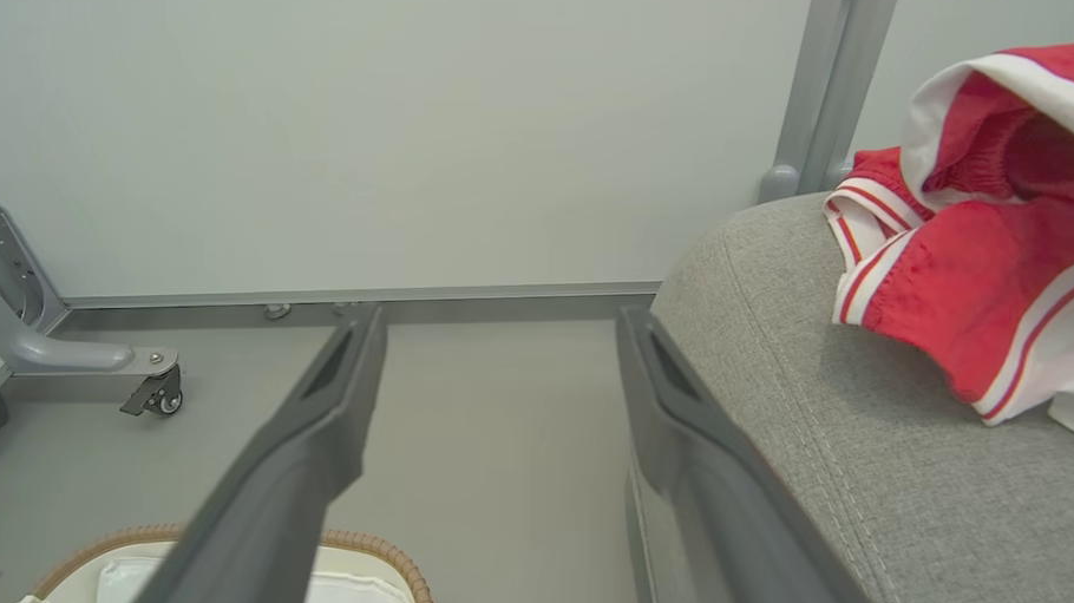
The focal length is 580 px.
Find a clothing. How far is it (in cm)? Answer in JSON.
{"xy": [1035, 242], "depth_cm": 22.3}
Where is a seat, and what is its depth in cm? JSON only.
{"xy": [904, 513], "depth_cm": 21.2}
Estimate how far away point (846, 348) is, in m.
0.275
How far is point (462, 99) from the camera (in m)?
0.628
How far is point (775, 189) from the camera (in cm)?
65.9
